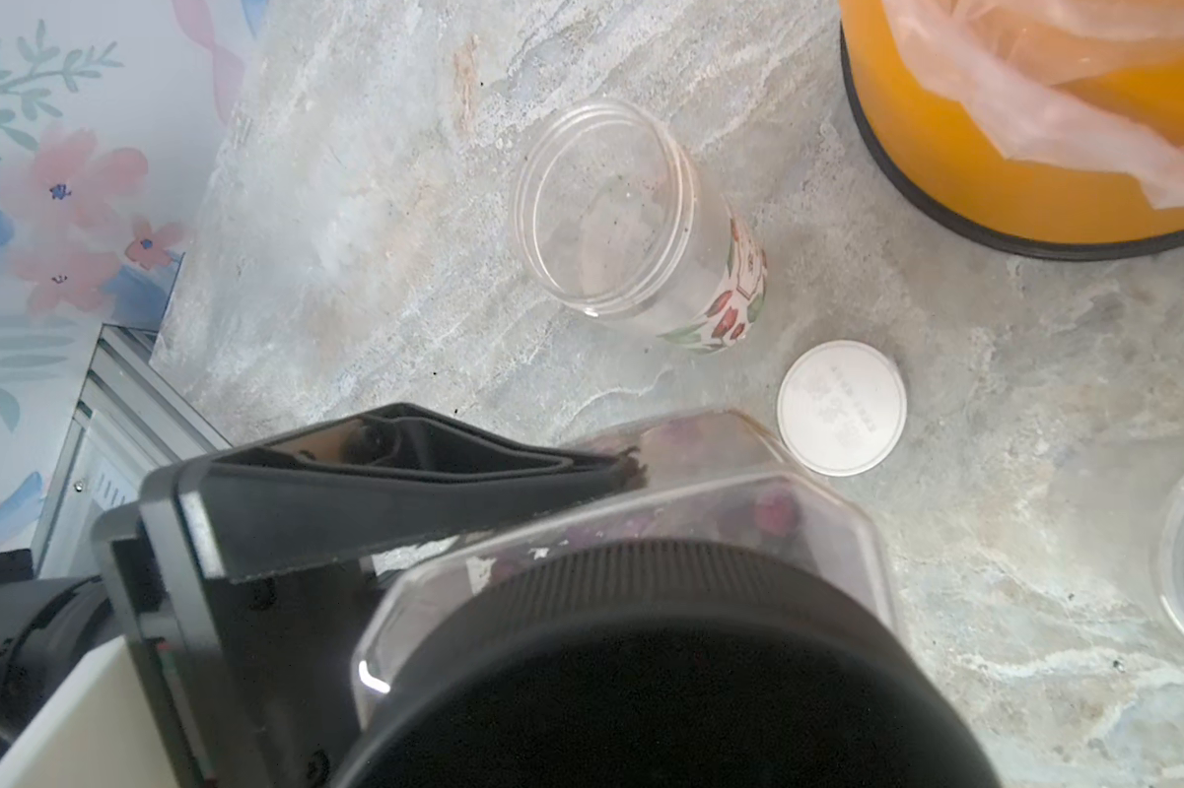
* **the white lid at <840, 398> aperture needed:** 64 millimeters
* **measured depth of the white lid at <840, 398>:** 334 millimeters
